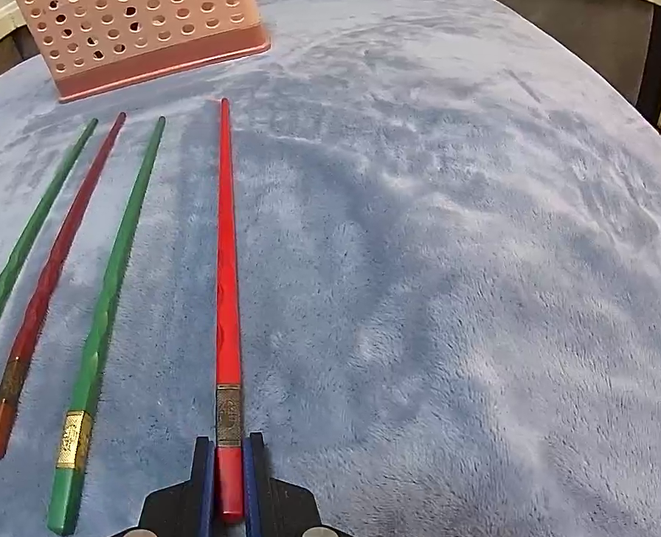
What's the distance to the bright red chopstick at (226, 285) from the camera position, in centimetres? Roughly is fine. 16 cm
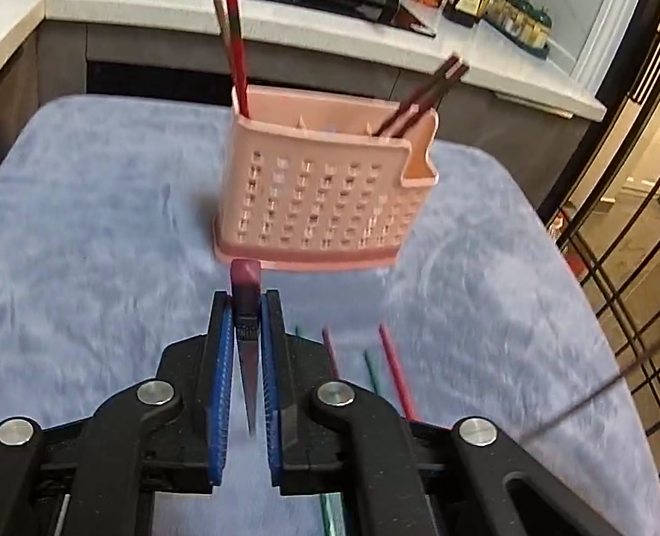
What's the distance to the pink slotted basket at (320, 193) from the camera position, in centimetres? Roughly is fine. 37 cm
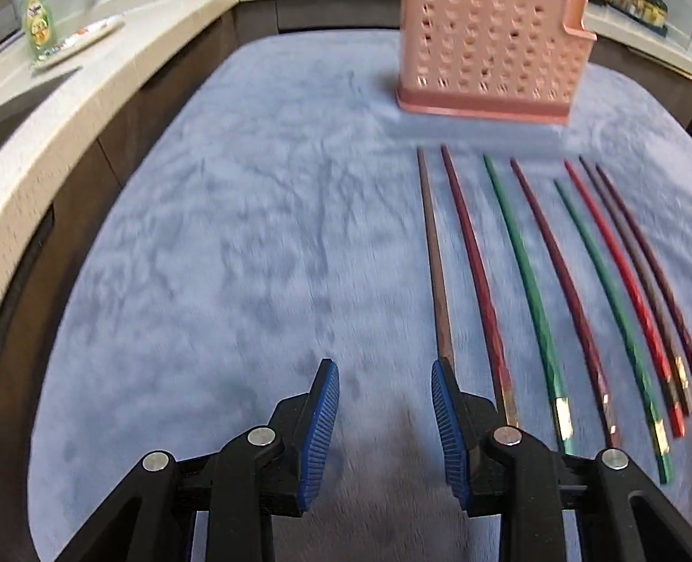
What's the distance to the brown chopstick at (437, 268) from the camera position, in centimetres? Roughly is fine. 21 cm
